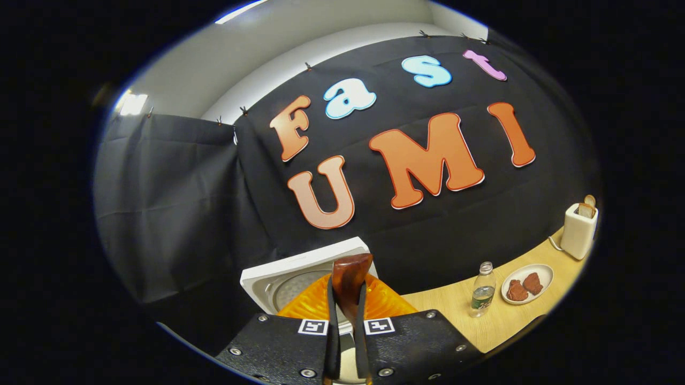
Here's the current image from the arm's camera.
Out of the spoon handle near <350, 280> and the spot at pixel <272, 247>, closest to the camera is the spoon handle near <350, 280>.
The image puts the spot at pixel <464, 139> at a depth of 47.2 cm.
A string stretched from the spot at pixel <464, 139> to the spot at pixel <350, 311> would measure 65.8 cm.
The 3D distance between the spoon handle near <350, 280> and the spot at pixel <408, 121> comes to 63.3 cm.
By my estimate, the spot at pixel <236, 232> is 70.8 cm from the camera.
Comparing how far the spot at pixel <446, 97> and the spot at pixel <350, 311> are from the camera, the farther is the spot at pixel <446, 97>.
